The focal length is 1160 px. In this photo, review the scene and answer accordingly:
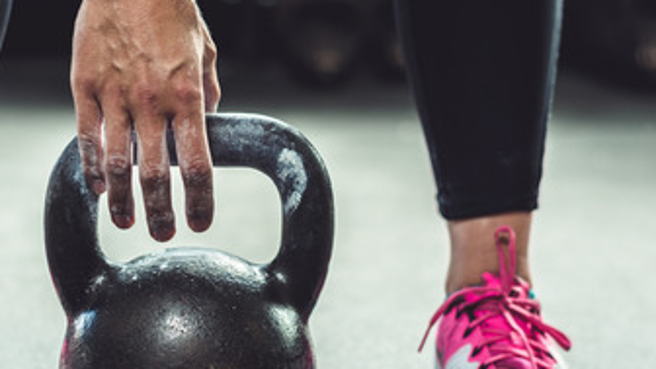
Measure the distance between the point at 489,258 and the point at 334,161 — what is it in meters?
1.47

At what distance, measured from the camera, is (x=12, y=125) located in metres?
2.85

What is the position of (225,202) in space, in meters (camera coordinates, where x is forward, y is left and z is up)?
(2.02, 0.18, -0.03)

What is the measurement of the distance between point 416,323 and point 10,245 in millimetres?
644

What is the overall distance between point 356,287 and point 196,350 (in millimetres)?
705

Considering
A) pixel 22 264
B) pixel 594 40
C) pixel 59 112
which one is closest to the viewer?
pixel 22 264

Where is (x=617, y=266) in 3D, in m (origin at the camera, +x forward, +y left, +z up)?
(1.66, -0.40, -0.11)

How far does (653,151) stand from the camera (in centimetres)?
274

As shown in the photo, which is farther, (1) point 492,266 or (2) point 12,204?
(2) point 12,204

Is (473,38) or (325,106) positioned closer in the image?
(473,38)

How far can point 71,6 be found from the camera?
15.4 feet

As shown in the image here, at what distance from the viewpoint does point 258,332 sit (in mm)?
817

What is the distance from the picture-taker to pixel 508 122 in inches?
40.9

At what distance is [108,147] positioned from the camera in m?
0.79

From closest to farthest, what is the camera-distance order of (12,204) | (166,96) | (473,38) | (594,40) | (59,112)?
1. (166,96)
2. (473,38)
3. (12,204)
4. (59,112)
5. (594,40)

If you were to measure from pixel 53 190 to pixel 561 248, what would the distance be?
1.08 meters

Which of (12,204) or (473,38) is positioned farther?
(12,204)

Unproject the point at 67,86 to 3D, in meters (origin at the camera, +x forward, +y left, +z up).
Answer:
(3.73, 0.85, 0.32)

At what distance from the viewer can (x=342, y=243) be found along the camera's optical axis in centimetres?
175

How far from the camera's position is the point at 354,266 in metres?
1.60

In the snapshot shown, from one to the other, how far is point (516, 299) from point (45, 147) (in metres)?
1.73

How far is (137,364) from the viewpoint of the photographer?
80 cm

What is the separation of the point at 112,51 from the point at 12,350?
514mm
